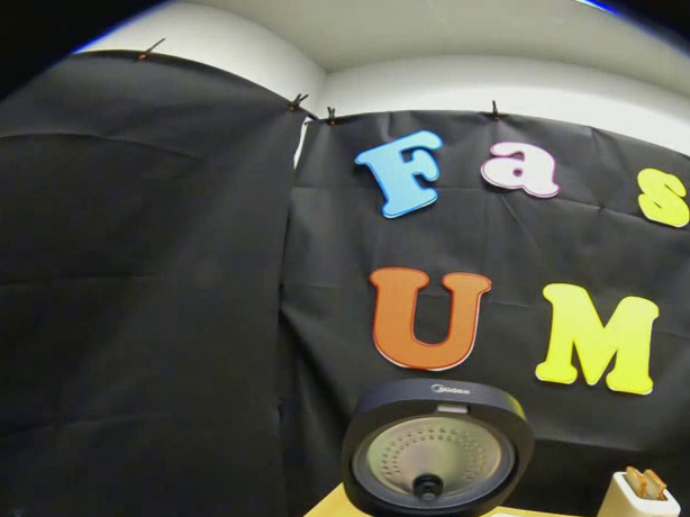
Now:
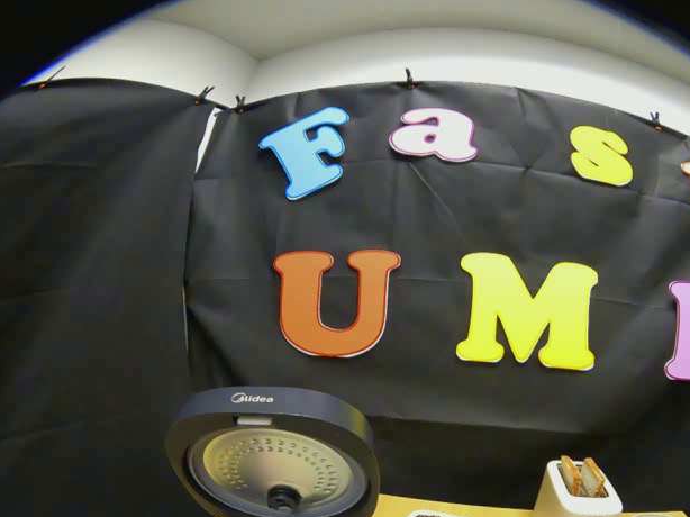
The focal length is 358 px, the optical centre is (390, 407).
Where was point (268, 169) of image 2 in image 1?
[363, 184]
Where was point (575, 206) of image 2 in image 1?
[642, 245]
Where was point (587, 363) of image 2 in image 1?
[646, 388]
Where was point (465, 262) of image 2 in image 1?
[547, 291]
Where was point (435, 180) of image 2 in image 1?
[522, 212]
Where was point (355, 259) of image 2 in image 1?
[450, 280]
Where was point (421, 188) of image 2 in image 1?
[509, 218]
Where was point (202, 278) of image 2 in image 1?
[297, 283]
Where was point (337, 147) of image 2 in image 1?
[432, 172]
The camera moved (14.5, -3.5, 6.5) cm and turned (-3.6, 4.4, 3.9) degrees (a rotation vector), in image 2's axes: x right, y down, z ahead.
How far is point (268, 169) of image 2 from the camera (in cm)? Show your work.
Same point in image 1: (363, 184)
Lens distortion: too large to triangulate
Depth by eye ≈ 73.6 cm
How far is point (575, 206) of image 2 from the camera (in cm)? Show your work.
Same point in image 1: (642, 245)
Lens distortion: too large to triangulate
Depth by eye ≈ 66.3 cm
